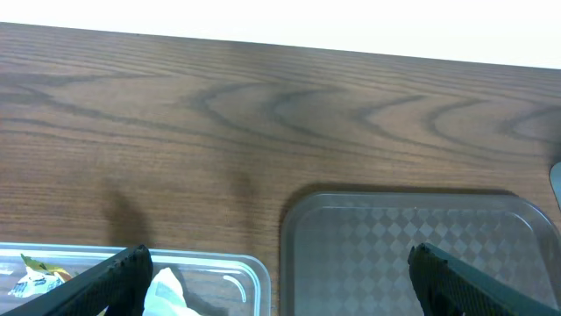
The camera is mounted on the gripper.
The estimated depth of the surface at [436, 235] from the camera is 30.5 cm.
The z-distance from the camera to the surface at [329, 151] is 33.3 cm.
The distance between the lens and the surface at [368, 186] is 32.2 cm.
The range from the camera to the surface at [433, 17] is 34.1 cm.
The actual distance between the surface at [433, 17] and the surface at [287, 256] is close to 32.6 cm.
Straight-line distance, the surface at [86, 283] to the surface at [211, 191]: 24.0 cm.
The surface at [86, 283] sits 6.6 cm from the camera.
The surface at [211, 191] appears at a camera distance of 30.4 cm.
